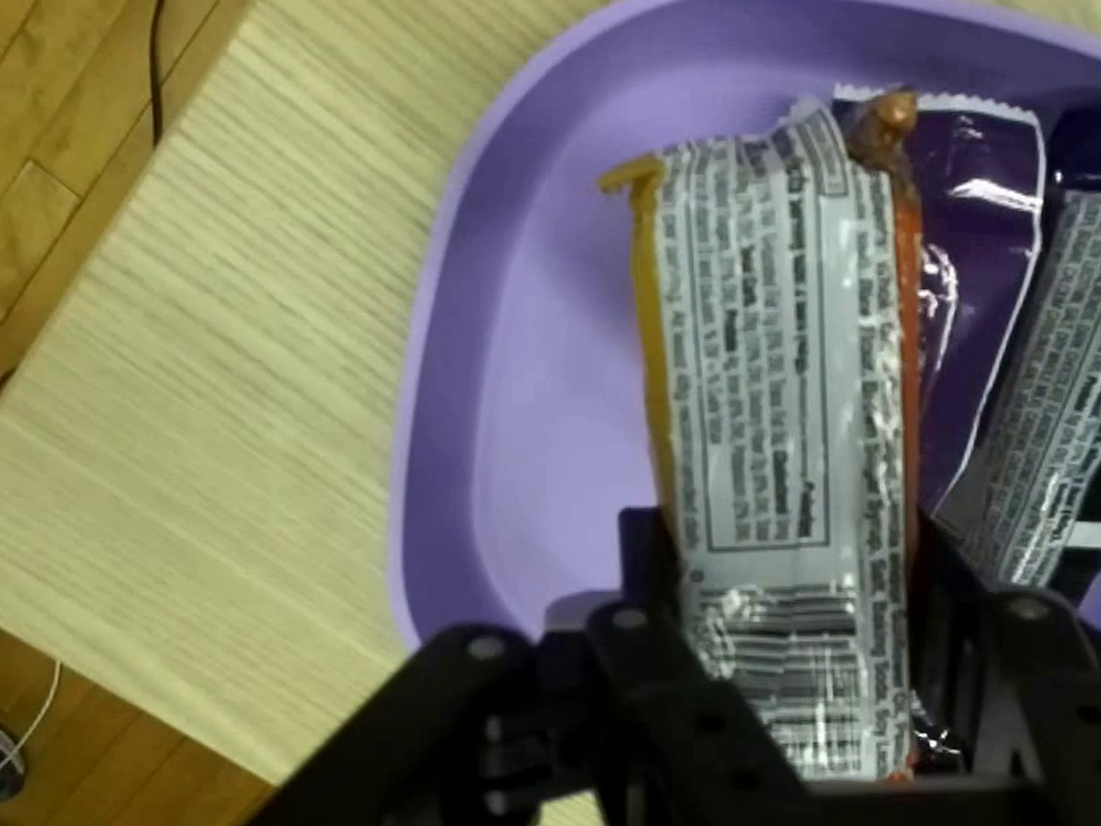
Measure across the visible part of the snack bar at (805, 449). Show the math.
Actual size ≈ 3.8 cm
Endpoints: (656, 477), (905, 431)
Apparent size = √((905 − 656)² + (477 − 431)²) = 253 px
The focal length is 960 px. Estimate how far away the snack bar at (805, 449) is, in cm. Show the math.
Distance from the camera = focal length × actual size ÷ apparent size = 960 × 3.8 ÷ 253 = 14.4 cm
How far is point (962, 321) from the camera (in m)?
0.18
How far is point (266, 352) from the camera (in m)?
0.22
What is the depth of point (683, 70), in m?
0.20
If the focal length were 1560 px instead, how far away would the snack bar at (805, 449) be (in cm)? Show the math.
Distance from the camera = focal length × actual size ÷ apparent size = 1560 × 3.8 ÷ 253 = 23.4 cm
